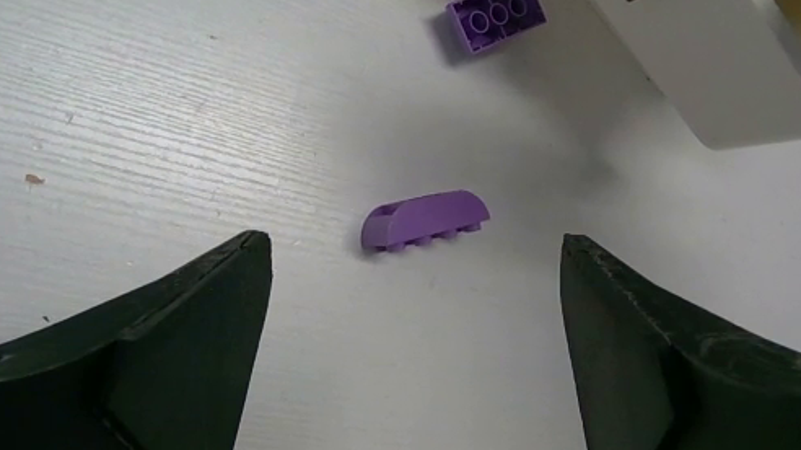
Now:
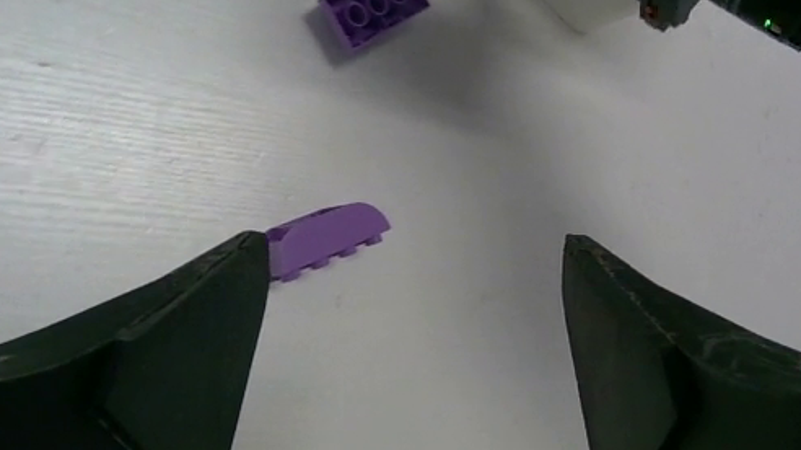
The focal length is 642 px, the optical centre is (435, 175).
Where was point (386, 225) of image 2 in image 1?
[486, 215]
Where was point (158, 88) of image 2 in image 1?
[301, 69]
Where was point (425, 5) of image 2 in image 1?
[542, 20]
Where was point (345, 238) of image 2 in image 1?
[448, 222]
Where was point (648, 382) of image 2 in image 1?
on the gripper
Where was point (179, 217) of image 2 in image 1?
[305, 183]
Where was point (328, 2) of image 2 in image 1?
[454, 8]
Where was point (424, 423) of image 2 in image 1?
[498, 411]
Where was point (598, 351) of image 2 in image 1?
on the gripper
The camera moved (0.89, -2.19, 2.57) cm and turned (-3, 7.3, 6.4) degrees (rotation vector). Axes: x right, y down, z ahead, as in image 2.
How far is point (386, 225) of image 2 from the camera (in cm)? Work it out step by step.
Match in image 1: (486, 215)
Lens distortion: small
Corrected for the turn = (486, 215) rotated by (3, -7.3, -6.4) degrees = (406, 180)
Parallax in y = 180 - 225 = -45 px
Pixels from centre = 180 - 175 = 5 px
Depth = (focal length * move down - pixels from centre * move ahead) / parallax = (642 * (-2.19) - 5 * 2.57) / (-45) = (-1405.98 - 12.85) / (-45) = -1418.83 / (-45) = 31.5 cm
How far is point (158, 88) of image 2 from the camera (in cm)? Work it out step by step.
Match in image 1: (301, 69)
Lens distortion: small
Corrected for the turn = (301, 69) rotated by (3, -7.3, -6.4) degrees = (198, 51)
Parallax in x = 198 - 158 = 40 px
Pixels from centre = 198 - 435 = -237 px
Depth = (focal length * move right - pixels from centre * move ahead) / parallax = (642 * 0.89 - (-237) * 2.57) / 40 = (571.38 - (-609.09)) / 40 = 1180.47 / 40 = 29.5 cm
